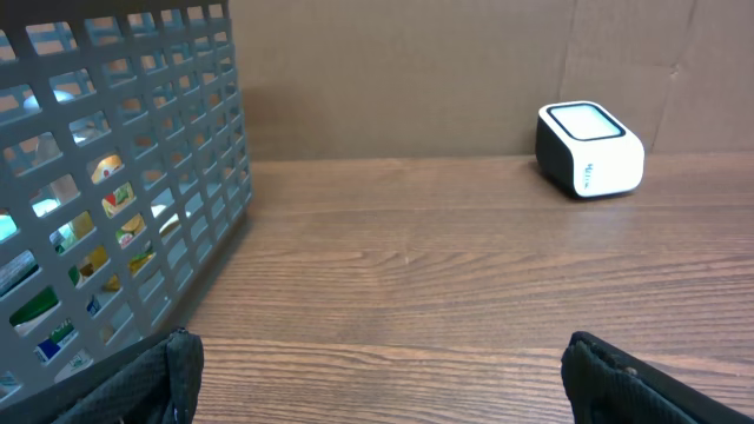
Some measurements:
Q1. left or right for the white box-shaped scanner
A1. right

